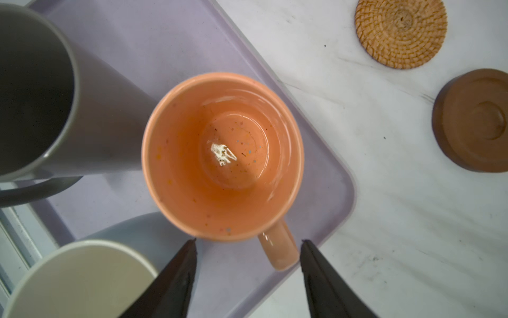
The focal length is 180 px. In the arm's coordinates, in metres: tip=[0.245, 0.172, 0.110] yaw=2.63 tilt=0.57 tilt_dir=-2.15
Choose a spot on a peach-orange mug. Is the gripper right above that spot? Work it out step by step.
Peach-orange mug: at (223, 150)
Spot straight below the gripper: (245, 212)
Error right in the picture ~ -0.022 m
Error up in the picture ~ 0.060 m
Picture right, in the arm's axes = (cos(yaw), sin(yaw)) = (cos(2.63), sin(2.63)) = (-0.872, 0.490)
Picture up, in the arm's axes = (-sin(yaw), cos(yaw)) = (-0.490, -0.872)
Move = error right * picture right + error up * picture up = -0.022 * (-0.872, 0.490) + 0.060 * (-0.490, -0.872) = (-0.010, -0.063) m
New position = tip + move = (0.245, 0.172) + (-0.010, -0.063) = (0.235, 0.109) m
Distance to move = sqrt((-0.010)**2 + (-0.063)**2) = 0.064 m
Lined up (within 0.02 m)? 0.064 >= 0.02, so no
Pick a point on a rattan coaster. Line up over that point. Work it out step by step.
Rattan coaster: at (401, 28)
Spot straight below the gripper: (245, 212)
Error right in the picture ~ 0.182 m
Error up in the picture ~ 0.199 m
Picture right, in the arm's axes = (cos(yaw), sin(yaw)) = (cos(2.63), sin(2.63)) = (-0.872, 0.490)
Picture up, in the arm's axes = (-sin(yaw), cos(yaw)) = (-0.490, -0.872)
Move = error right * picture right + error up * picture up = 0.182 * (-0.872, 0.490) + 0.199 * (-0.490, -0.872) = (-0.256, -0.084) m
New position = tip + move = (0.245, 0.172) + (-0.256, -0.084) = (-0.011, 0.088) m
Distance to move = sqrt((-0.256)**2 + (-0.084)**2) = 0.269 m
Lined up already (within 0.02 m)? 0.269 >= 0.02, so no
